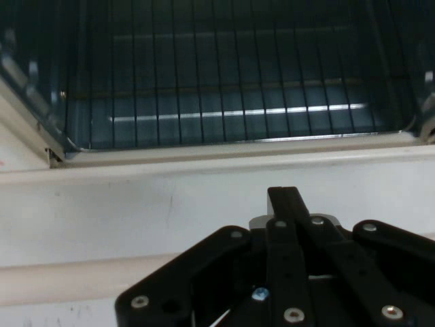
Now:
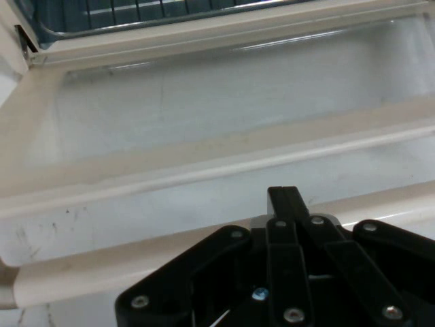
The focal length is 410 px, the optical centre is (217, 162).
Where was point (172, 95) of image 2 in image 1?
[180, 208]
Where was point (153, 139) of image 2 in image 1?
[155, 252]
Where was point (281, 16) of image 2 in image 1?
[289, 151]
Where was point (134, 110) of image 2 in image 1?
[142, 219]
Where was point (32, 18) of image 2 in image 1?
[61, 133]
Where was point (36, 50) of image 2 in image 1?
[60, 160]
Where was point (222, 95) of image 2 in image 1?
[226, 214]
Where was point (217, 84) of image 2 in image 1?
[222, 202]
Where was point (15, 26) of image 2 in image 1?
[46, 149]
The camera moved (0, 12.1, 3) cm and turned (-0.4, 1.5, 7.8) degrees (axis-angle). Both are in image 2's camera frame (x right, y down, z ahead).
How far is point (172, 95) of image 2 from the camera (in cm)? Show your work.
Match in image 1: (180, 208)
Lens distortion: small
Corrected for the turn = (180, 208) rotated by (0.4, -1.5, -7.8) degrees = (176, 211)
Shift in y = 211 - 95 = 116 px
Pixels from centre = 211 - 162 = 49 px
Depth = (focal length × move down - pixels from centre × move ahead) / shift = (410 × 12.1 - 49 × 3) / 116 = (4961 - 147) / 116 = 4814 / 116 = 41.5 cm
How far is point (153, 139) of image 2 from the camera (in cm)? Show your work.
Match in image 1: (155, 252)
Lens distortion: small
Corrected for the turn = (155, 252) rotated by (0.4, -1.5, -7.8) degrees = (157, 258)
Shift in y = 258 - 139 = 119 px
Pixels from centre = 258 - 162 = 96 px
Depth = (focal length × move down - pixels from centre × move ahead) / shift = (410 × 12.1 - 96 × 3) / 119 = (4961 - 288) / 119 = 4673 / 119 = 39.3 cm
